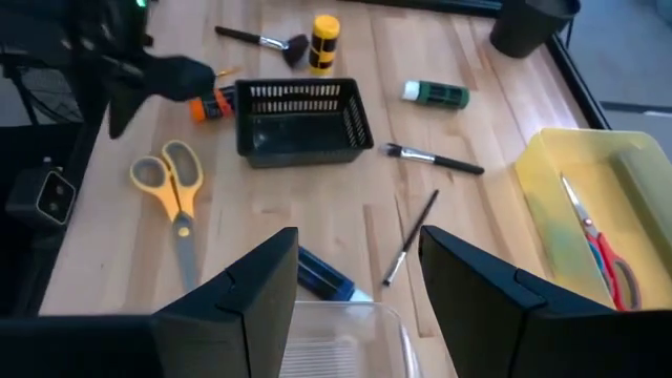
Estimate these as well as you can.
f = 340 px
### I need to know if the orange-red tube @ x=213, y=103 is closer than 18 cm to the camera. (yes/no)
no

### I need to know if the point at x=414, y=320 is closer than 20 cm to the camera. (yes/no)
no

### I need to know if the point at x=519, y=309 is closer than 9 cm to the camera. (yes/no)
yes

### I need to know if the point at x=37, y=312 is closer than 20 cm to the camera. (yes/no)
no

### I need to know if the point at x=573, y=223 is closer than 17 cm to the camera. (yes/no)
no

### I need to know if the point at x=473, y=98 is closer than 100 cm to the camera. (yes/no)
yes

